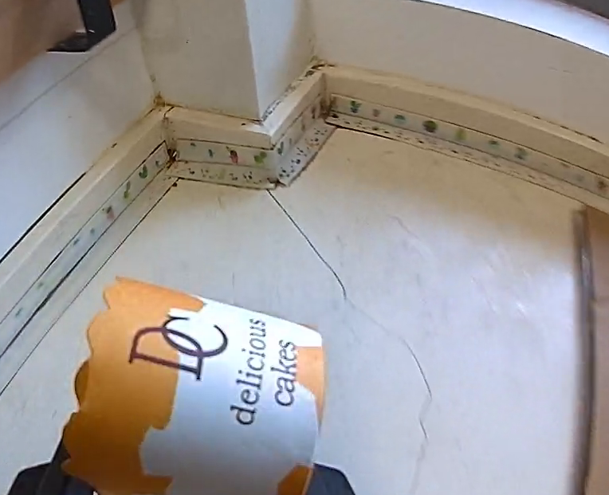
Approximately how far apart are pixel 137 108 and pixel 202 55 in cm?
6.7

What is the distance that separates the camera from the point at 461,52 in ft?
1.131

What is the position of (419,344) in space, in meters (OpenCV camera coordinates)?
(0.066, 0.052, 0.264)

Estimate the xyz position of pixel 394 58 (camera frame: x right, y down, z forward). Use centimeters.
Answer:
(7.9, -15.0, 36.9)

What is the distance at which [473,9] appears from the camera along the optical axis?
12.74 inches

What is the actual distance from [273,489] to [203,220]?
0.873ft

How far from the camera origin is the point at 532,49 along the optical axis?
31.9 centimetres

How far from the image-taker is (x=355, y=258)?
0.307 meters

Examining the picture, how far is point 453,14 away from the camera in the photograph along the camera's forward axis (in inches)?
12.89

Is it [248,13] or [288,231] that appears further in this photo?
[288,231]

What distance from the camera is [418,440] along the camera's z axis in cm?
22.6

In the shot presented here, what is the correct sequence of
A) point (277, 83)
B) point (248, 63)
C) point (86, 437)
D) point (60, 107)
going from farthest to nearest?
point (277, 83)
point (248, 63)
point (60, 107)
point (86, 437)

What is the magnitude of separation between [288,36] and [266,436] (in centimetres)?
32.4

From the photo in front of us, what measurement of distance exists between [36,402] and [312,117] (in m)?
0.293

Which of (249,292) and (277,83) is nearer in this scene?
(249,292)

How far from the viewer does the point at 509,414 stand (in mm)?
234

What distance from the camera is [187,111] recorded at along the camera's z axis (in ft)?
1.160

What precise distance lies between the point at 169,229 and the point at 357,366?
0.159 metres

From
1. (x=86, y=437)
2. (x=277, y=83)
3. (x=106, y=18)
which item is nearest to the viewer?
(x=86, y=437)

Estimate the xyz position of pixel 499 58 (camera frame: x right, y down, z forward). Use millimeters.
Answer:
(157, -144, 336)

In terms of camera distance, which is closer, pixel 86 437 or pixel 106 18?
pixel 86 437

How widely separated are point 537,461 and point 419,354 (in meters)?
0.090

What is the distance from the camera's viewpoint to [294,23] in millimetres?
345
